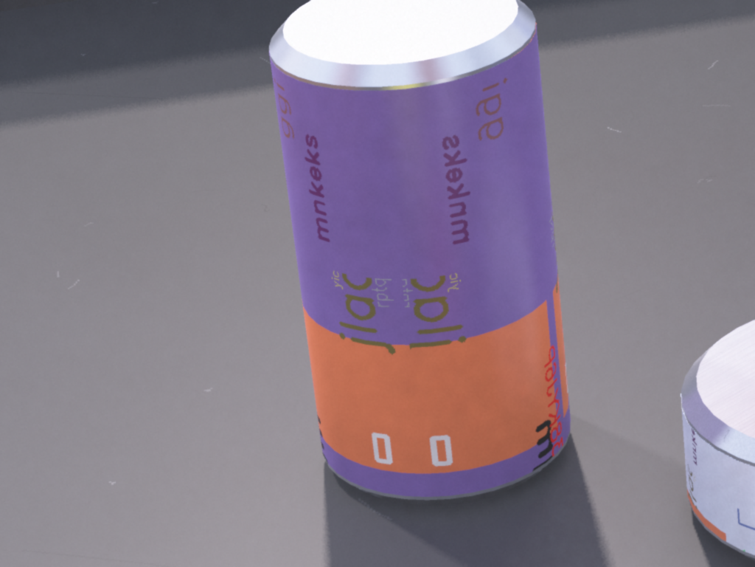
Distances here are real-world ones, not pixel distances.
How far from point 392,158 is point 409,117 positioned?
0.038 ft

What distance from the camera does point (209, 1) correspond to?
1.064m

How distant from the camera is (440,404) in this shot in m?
0.701

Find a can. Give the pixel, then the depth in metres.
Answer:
(424, 242), 0.681 metres

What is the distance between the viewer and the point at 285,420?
0.767m

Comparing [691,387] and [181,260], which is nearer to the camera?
[691,387]

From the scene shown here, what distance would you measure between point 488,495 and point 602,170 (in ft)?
0.652

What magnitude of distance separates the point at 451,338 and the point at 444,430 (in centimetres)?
2.6

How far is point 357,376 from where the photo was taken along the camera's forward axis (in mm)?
705

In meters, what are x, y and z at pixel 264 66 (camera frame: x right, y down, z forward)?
(-0.040, -0.077, 0.999)

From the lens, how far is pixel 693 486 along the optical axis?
690 millimetres

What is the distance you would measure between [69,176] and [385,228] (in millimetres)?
271

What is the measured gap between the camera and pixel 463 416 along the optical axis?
70.3 cm

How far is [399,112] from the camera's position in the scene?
66.6 cm

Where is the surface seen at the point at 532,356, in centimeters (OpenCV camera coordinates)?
(3.9, 1.8, 70.8)

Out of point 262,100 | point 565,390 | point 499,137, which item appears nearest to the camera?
point 499,137

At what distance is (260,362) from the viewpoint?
79.9cm

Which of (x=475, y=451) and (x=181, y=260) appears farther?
(x=181, y=260)
